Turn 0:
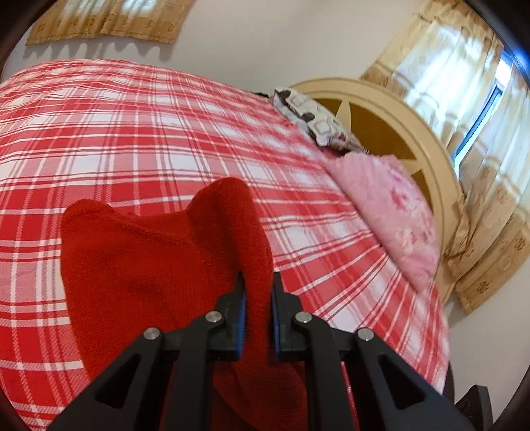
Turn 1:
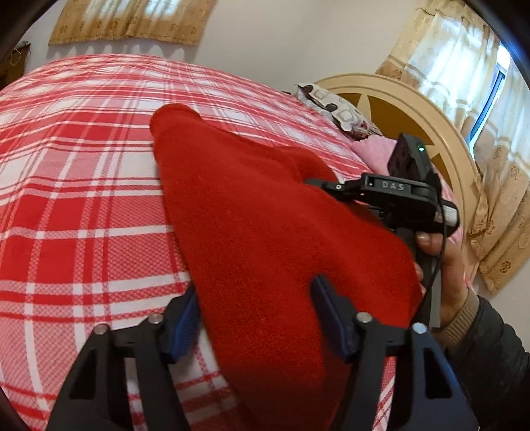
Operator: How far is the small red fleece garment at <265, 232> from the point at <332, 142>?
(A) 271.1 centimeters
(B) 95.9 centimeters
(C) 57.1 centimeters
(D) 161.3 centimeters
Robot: C
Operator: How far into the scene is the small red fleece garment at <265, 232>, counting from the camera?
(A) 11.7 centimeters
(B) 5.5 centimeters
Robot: A
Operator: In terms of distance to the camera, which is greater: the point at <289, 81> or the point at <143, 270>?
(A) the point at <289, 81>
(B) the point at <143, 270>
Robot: A
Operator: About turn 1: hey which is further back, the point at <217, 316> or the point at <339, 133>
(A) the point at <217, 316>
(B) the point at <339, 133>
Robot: B
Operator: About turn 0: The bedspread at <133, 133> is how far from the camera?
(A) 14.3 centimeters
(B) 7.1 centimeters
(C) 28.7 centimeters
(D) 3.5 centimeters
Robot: C
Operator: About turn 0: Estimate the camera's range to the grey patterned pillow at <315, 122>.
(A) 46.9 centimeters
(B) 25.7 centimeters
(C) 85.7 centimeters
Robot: C
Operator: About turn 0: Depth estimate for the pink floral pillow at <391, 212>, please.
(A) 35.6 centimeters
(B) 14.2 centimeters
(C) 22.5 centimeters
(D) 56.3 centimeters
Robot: D
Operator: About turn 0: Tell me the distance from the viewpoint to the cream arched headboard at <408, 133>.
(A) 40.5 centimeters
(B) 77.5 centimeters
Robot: B
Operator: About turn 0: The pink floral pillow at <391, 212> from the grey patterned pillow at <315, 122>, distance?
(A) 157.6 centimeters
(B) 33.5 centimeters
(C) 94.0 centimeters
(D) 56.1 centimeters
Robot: D
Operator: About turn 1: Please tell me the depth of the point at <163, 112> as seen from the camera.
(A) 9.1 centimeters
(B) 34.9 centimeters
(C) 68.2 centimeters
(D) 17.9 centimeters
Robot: D
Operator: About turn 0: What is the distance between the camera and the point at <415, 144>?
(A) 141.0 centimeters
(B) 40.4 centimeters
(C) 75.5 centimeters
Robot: C
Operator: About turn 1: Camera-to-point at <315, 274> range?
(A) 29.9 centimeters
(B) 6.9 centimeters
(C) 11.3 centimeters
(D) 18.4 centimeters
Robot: C
